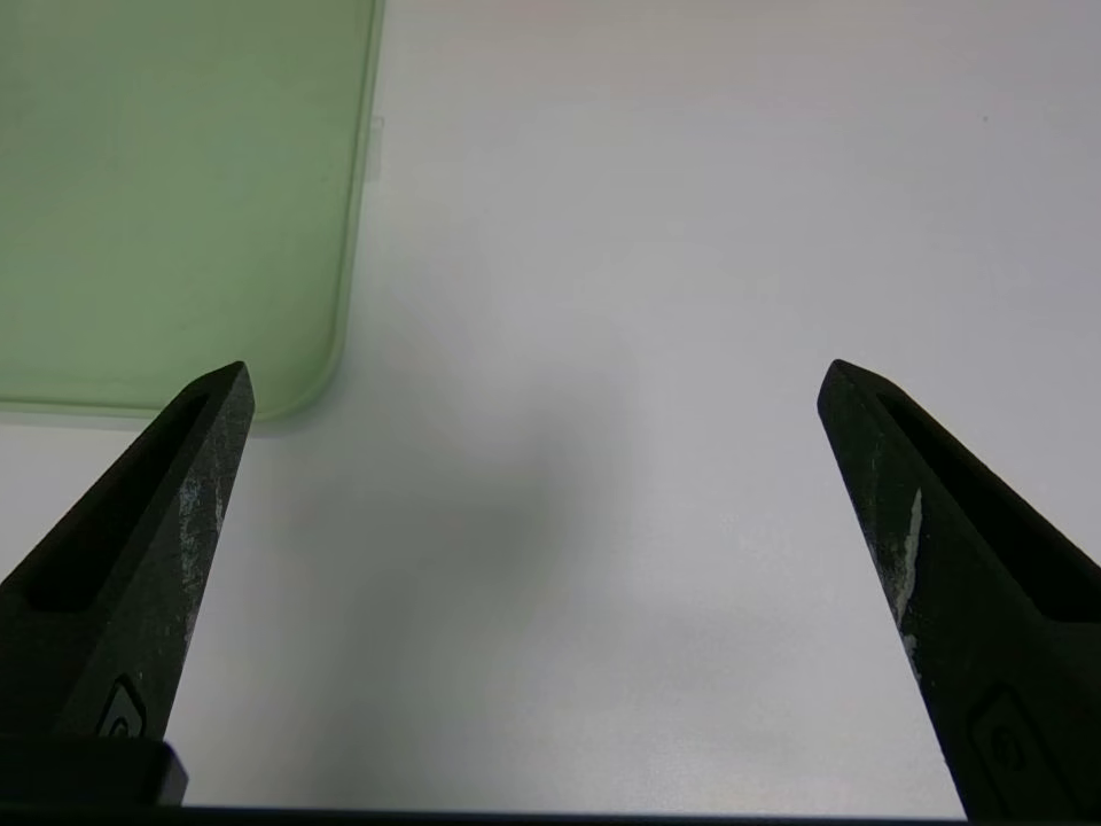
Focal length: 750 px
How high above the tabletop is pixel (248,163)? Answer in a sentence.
Pixel (248,163) is 0 millimeters above the tabletop.
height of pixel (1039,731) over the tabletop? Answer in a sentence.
Relative to the tabletop, the height of pixel (1039,731) is 200 millimeters.
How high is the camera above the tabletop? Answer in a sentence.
The lens's height over the tabletop is 275 millimeters.
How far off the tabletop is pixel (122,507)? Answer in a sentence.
Pixel (122,507) is 190 millimeters above the tabletop.
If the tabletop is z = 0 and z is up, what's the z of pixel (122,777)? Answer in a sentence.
Pixel (122,777) is 218 millimeters above the tabletop.
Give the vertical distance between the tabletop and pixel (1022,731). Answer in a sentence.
Pixel (1022,731) is 197 millimeters above the tabletop.
